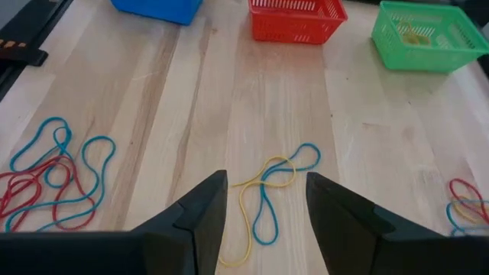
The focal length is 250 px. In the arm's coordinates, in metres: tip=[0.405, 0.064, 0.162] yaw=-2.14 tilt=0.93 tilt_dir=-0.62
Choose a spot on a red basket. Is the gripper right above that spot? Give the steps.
Red basket: at (289, 21)
Where the gripper would land: (244, 246)
Gap right in the picture ≈ 0.063 m
Gap up in the picture ≈ 0.308 m
Picture right, in the arm's axes = (cos(yaw), sin(yaw)) = (cos(-2.14), sin(-2.14)) = (-0.539, -0.842)
Picture up, in the arm's axes = (-sin(yaw), cos(yaw)) = (0.842, -0.539)
Move = gap right · picture right + gap up · picture up = 0.063 · (-0.539, -0.842) + 0.308 · (0.842, -0.539) = (0.225, -0.219) m
New position = tip + move = (0.405, 0.064) + (0.225, -0.219) = (0.630, -0.155) m
Distance to move = √(0.225² + (-0.219)²) = 0.314 m
Lined up (within 0.02 m)? 0.314 ≥ 0.02, so no
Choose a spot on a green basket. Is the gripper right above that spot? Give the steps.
Green basket: at (416, 50)
Where the gripper would land: (244, 246)
Gap right in the picture ≈ 0.254 m
Gap up in the picture ≈ 0.264 m
Picture right, in the arm's axes = (cos(yaw), sin(yaw)) = (cos(-2.14), sin(-2.14)) = (-0.539, -0.842)
Picture up, in the arm's axes = (-sin(yaw), cos(yaw)) = (0.842, -0.539)
Move = gap right · picture right + gap up · picture up = 0.254 · (-0.539, -0.842) + 0.264 · (0.842, -0.539) = (0.085, -0.356) m
New position = tip + move = (0.405, 0.064) + (0.085, -0.356) = (0.490, -0.292) m
Distance to move = √(0.085² + (-0.356)²) = 0.366 m
Lined up (within 0.02 m)? 0.366 ≥ 0.02, so no
